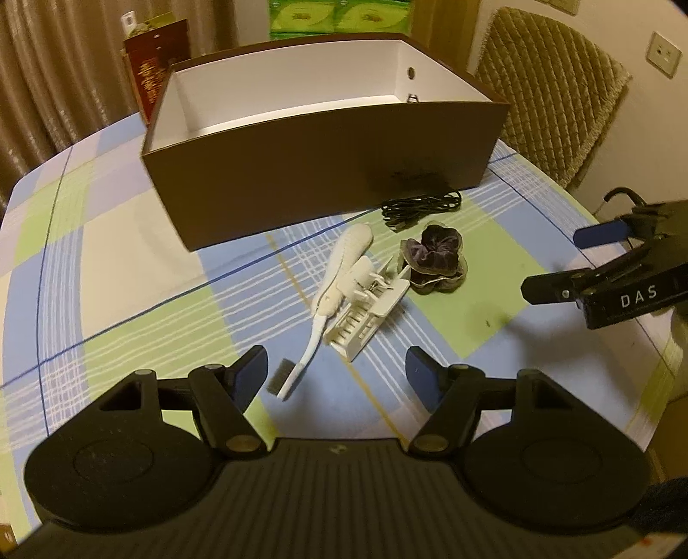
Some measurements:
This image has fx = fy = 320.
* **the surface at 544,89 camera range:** 59.9 centimeters
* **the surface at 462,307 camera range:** 26.2 centimeters
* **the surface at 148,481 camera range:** 4.3 centimeters
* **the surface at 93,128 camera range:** 98.2 centimeters
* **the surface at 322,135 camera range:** 23.4 centimeters
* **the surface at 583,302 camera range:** 12.3 centimeters
